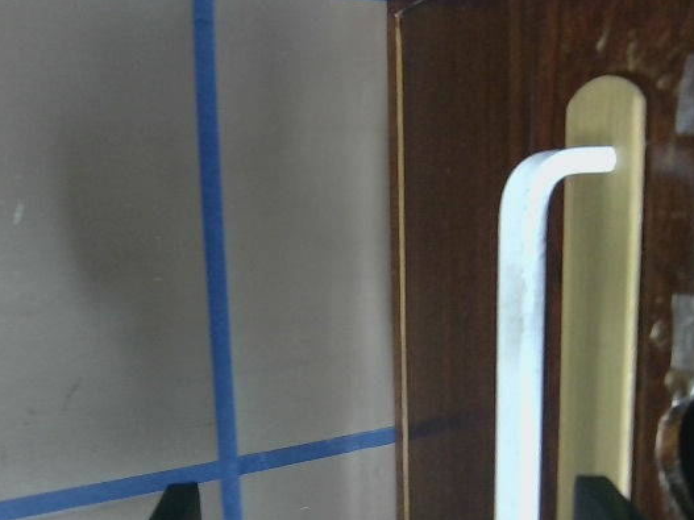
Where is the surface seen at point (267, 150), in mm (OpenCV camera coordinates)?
(-39, -54, 304)

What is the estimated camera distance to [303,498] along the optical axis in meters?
0.328

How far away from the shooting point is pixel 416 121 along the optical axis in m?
0.296

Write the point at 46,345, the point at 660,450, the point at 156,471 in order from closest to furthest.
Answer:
the point at 660,450, the point at 46,345, the point at 156,471

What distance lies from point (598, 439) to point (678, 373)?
0.114ft

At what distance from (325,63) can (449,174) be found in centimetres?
9.3

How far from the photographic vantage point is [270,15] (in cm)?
29.9

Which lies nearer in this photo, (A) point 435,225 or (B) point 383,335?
(A) point 435,225

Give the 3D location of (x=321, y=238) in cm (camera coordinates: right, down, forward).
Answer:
(-1.3, -1.1, 31.9)

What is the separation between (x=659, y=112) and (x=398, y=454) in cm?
23.7

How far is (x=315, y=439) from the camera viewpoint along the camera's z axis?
327 millimetres

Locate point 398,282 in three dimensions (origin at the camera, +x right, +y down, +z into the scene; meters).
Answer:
(0.027, 0.012, 0.328)

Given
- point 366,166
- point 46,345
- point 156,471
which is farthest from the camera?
point 366,166

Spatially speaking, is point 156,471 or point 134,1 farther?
point 156,471

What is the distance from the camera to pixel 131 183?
281 millimetres

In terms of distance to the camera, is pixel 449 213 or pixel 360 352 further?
pixel 360 352

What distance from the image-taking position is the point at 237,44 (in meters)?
0.294

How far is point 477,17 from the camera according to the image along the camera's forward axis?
0.800 feet

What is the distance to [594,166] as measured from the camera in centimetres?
17.8

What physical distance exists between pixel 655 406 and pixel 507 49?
5.25 inches

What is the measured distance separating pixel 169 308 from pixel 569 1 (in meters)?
0.211

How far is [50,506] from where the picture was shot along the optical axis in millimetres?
278

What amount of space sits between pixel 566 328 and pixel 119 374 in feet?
0.660
